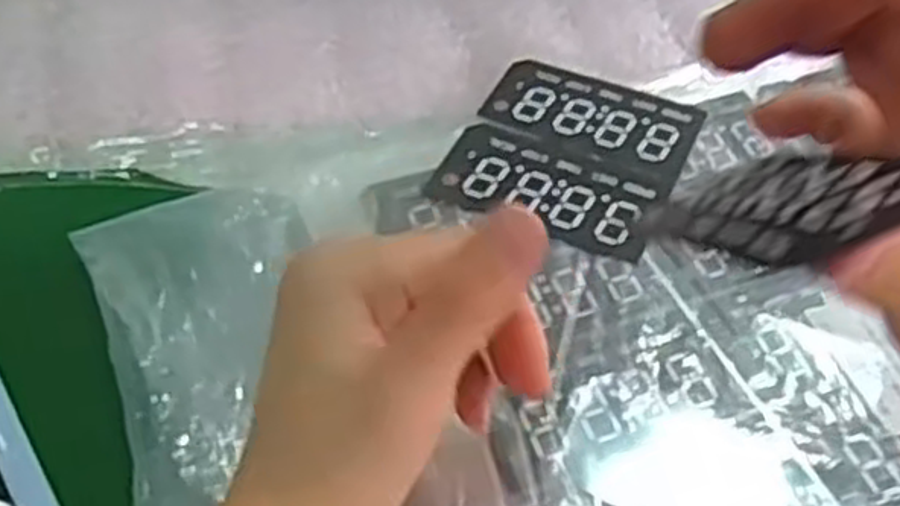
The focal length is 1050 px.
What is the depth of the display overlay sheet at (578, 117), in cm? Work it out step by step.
Edge pixels: (499, 80), (689, 154)
Physical size ≈ 9.0 cm
Size in the image = √((689 - 499)² + (154 - 80)²) = 204 px
Distance from the camera = focal length · physical size / size in the image = 1050 · 9.0 / 204 = 46.3 cm
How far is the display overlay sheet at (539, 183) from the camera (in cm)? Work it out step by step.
Edge pixels: (433, 171), (645, 241)
Physical size ≈ 9.2 cm
Size in the image = √((645 - 433)² + (241 - 171)²) = 223 px
Distance from the camera = focal length · physical size / size in the image = 1050 · 9.2 / 223 = 43.3 cm
